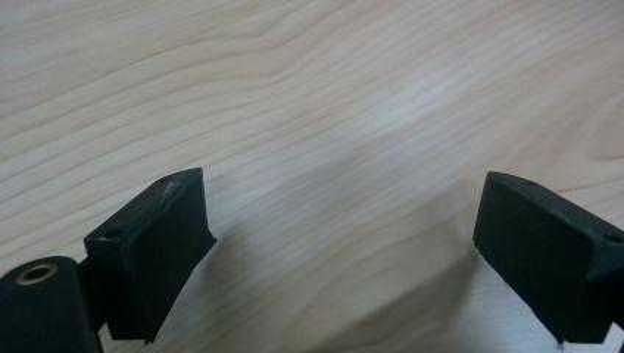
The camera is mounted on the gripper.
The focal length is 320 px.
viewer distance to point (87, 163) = 12 centimeters
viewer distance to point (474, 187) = 11 centimeters
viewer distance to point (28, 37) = 15 centimeters
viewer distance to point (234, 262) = 10 centimeters
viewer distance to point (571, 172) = 11 centimeters
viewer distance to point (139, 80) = 13 centimeters
